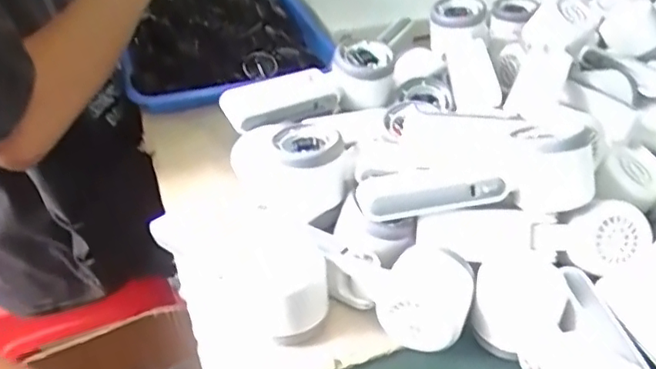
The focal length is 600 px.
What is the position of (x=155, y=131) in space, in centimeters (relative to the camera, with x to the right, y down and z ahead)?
(-19.0, -5.9, 66.4)

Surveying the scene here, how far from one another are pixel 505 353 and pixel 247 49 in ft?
1.574

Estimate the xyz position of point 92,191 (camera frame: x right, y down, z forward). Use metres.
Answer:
(-0.277, 0.009, 0.707)

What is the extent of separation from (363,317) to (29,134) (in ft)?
1.067

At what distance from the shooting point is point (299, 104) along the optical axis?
548 millimetres

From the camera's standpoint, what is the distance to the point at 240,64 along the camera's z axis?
28.39 inches

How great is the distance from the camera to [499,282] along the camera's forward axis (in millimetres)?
421

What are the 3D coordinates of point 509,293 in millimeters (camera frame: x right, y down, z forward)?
(126, 76, 417)

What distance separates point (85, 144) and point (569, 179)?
458 mm

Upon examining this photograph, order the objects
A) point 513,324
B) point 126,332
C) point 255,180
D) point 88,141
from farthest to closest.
1. point 126,332
2. point 88,141
3. point 255,180
4. point 513,324

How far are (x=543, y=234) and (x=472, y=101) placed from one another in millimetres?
184

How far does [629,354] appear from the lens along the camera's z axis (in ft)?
1.190

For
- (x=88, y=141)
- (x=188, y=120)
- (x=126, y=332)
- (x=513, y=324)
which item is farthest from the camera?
(x=126, y=332)

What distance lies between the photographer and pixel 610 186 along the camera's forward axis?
1.576 feet

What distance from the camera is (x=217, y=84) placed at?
688 mm

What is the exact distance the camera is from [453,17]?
62.8cm

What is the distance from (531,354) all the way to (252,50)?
0.490 meters

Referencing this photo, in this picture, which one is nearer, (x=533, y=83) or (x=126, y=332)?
(x=533, y=83)

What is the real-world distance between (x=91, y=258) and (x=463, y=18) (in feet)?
1.790

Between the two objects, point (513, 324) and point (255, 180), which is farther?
point (255, 180)

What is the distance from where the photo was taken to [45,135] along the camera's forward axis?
542 millimetres

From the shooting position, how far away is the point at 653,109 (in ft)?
2.026

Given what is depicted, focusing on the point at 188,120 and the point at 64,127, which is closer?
the point at 64,127
